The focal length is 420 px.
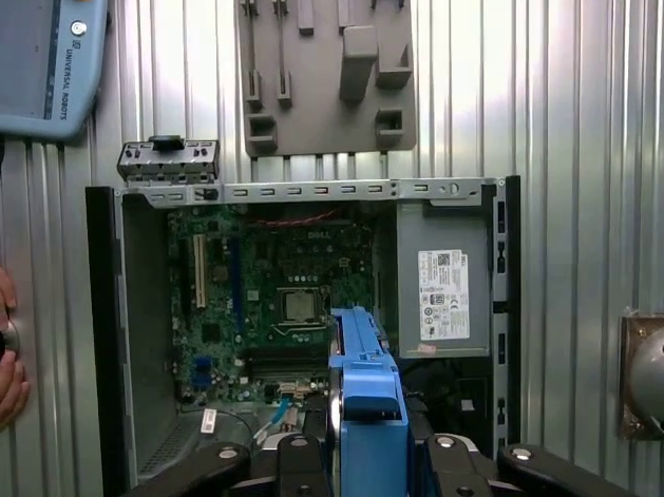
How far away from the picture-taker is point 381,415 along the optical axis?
0.134 meters

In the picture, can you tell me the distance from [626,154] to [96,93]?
645 millimetres

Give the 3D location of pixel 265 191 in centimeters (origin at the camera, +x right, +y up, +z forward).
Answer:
(-5.4, 4.6, 34.2)

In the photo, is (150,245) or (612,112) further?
(612,112)

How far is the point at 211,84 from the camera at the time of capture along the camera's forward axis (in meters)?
0.509

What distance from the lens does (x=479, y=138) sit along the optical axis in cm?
51.3

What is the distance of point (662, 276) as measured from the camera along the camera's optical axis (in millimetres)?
519

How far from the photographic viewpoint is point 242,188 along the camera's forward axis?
34.2 centimetres

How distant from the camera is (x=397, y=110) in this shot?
0.466 meters

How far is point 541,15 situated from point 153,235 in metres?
0.529

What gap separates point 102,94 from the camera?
50.9 cm

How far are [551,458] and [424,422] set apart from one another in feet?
0.127

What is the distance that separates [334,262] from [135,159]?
9.37 inches

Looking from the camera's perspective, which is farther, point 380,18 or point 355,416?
point 380,18

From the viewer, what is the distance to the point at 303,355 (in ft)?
1.647

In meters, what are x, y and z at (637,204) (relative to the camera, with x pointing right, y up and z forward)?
(0.382, 0.056, 0.515)

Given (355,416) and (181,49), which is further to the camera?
(181,49)

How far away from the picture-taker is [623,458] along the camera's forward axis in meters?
0.528

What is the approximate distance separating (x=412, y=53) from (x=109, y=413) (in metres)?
0.492

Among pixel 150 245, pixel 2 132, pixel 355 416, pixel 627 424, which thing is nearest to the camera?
pixel 355 416

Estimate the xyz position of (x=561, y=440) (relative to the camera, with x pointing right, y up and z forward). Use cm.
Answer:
(29.5, -24.7, 52.7)

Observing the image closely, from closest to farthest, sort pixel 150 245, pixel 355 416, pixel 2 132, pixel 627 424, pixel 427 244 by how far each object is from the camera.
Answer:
pixel 355 416 → pixel 427 244 → pixel 150 245 → pixel 2 132 → pixel 627 424

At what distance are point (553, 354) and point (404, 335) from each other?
0.277 metres
